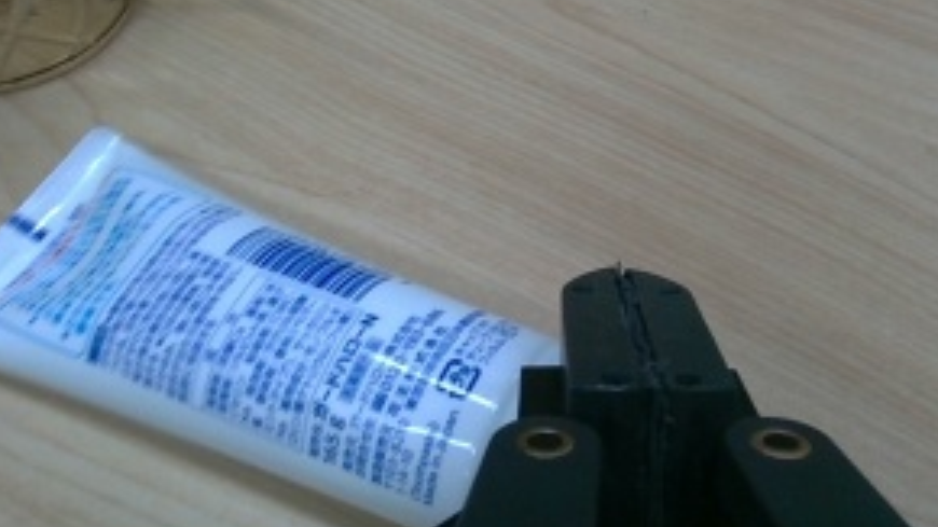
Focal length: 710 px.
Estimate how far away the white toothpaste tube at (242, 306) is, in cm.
14.6
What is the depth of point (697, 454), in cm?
7.7
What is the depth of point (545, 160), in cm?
18.3
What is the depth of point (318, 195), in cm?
17.5
